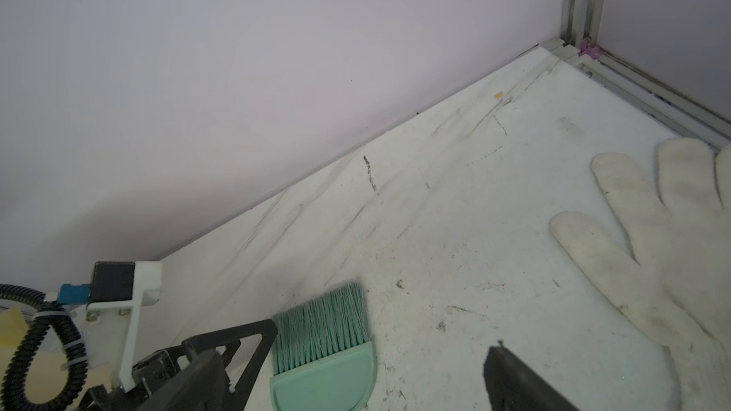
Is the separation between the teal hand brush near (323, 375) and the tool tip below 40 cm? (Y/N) Y
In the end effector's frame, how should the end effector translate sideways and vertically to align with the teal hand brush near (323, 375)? 2.5 cm to the left / 18.5 cm down
